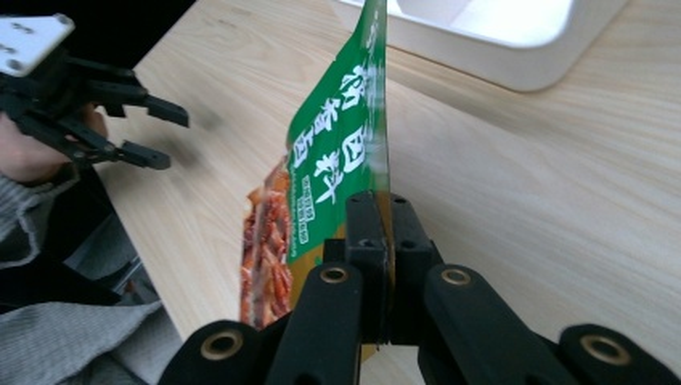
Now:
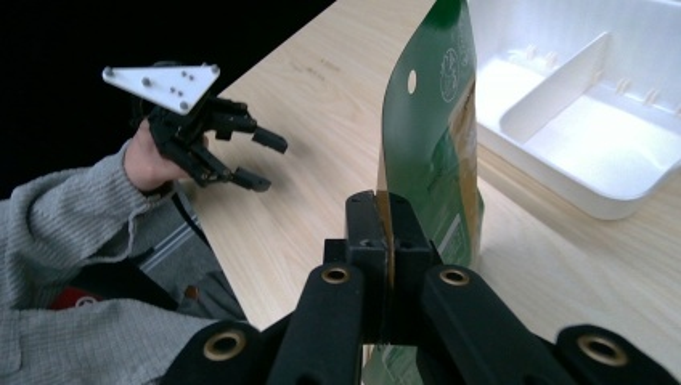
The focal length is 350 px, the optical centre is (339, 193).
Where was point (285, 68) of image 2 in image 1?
[196, 26]
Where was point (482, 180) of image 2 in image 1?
[398, 84]
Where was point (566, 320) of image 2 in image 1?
[499, 213]
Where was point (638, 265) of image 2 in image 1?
[576, 133]
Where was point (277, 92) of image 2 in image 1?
[189, 51]
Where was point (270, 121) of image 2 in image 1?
[186, 84]
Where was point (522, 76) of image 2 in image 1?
out of view
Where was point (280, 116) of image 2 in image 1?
[192, 74]
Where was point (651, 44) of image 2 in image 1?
out of view
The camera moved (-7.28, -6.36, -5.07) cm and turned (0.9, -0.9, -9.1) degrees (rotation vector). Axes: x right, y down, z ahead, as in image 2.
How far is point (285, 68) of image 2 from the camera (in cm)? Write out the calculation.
In image 1: (196, 26)
Lens distortion: small
With the camera's turn undone = (196, 26) rotated by (-0.9, 0.9, 9.1) degrees = (231, 14)
Disparity in x = 231 - 285 = -54 px
Pixels from centre = 231 - 339 = -108 px
Depth = (focal length * move right - pixels from centre * move ahead) / disparity = (350 * (-7.28) - (-108) * (-5.07)) / (-54) = (-2548 - 547.56) / (-54) = -3095.56 / (-54) = 57.3 cm
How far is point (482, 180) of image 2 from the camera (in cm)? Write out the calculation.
In image 1: (398, 84)
Lens distortion: small
With the camera's turn undone = (398, 84) rotated by (-0.9, 0.9, 9.1) degrees = (419, 101)
Disparity in y = 101 - 180 = -79 px
Pixels from centre = 101 - 193 = -92 px
Depth = (focal length * move down - pixels from centre * move ahead) / disparity = (350 * (-6.36) - (-92) * (-5.07)) / (-79) = (-2226 - 466.44) / (-79) = -2692.44 / (-79) = 34.1 cm
